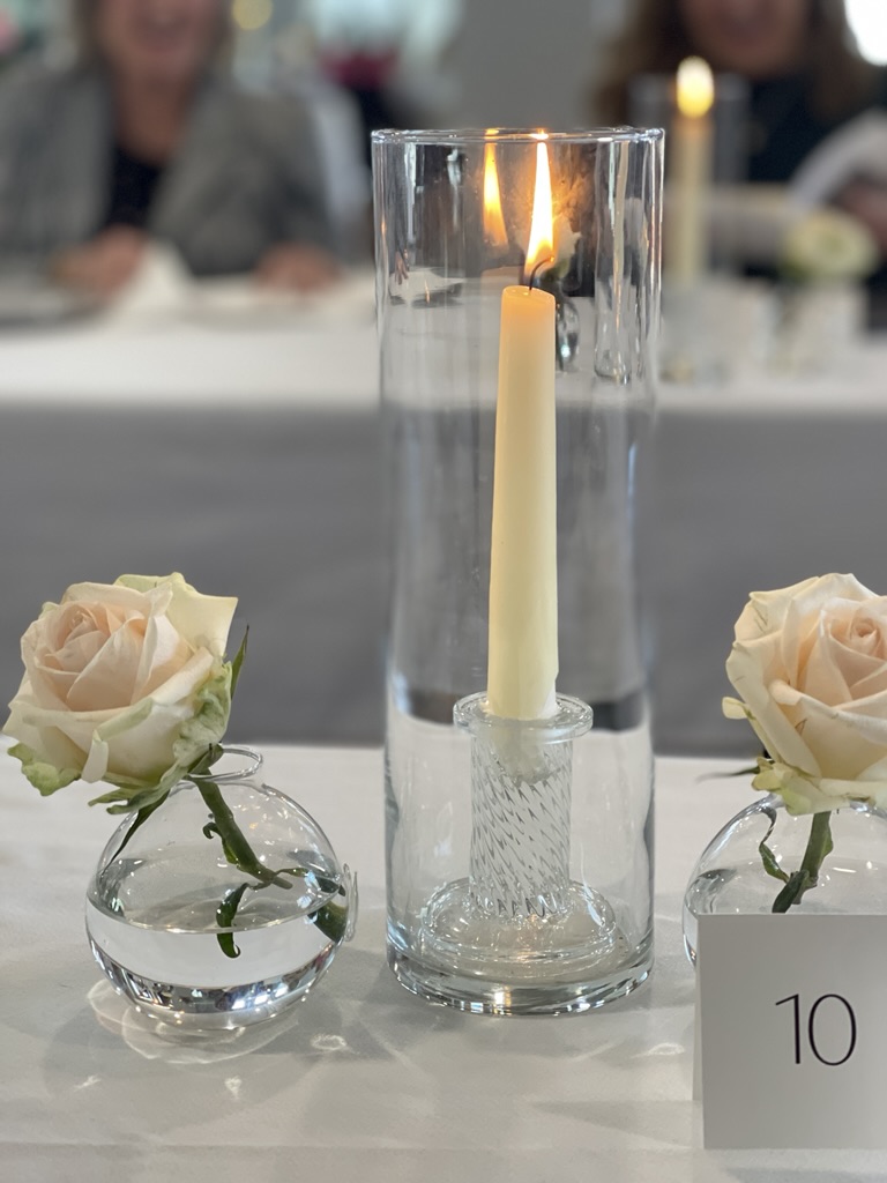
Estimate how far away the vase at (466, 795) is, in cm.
78.2
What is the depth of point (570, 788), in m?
0.732
